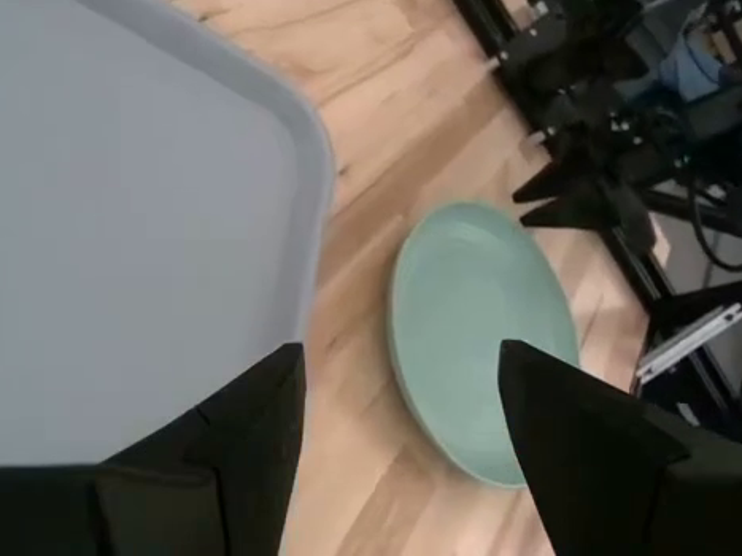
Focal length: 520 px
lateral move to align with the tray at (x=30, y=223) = 7.3 in left
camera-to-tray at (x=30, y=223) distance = 10.9 in
